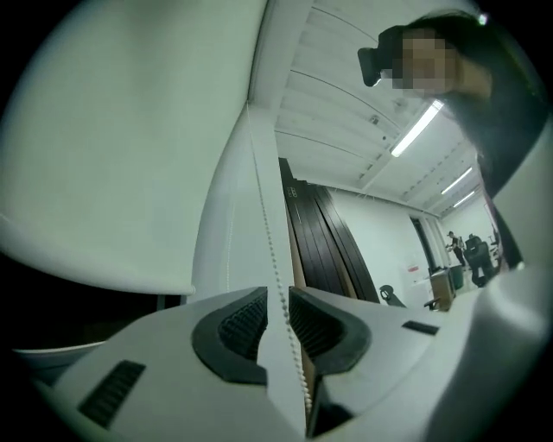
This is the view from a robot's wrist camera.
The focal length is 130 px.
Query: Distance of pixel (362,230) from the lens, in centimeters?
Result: It's about 205.6 cm away.
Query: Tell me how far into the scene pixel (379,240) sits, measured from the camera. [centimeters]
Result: About 204.5 cm.
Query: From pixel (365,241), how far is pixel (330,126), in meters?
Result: I'd say 1.863 m.
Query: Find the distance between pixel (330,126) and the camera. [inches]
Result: Roughly 56.9 in from the viewpoint.
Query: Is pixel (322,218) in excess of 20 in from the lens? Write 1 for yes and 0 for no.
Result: 1
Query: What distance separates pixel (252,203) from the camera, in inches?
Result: Around 15.1 in.
